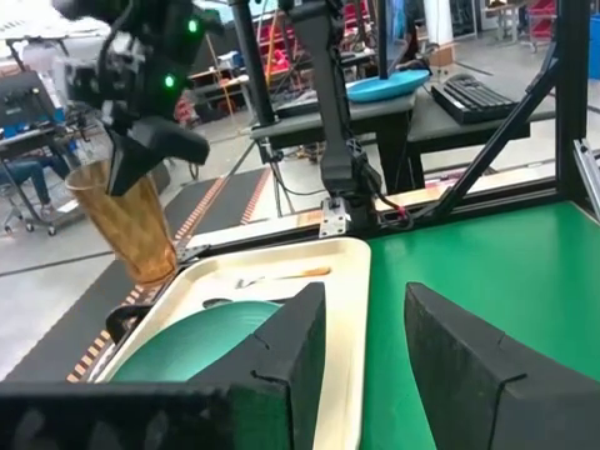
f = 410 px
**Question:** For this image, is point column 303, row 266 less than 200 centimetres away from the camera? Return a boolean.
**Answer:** true

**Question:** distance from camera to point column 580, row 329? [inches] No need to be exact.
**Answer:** I'd estimate 20 inches.

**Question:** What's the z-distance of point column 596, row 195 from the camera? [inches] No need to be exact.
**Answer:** About 30 inches.

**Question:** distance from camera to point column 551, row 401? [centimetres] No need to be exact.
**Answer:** About 4 centimetres.

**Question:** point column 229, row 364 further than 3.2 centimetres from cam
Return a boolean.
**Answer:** true

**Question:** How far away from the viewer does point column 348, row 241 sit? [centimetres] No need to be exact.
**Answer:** 83 centimetres, roughly.

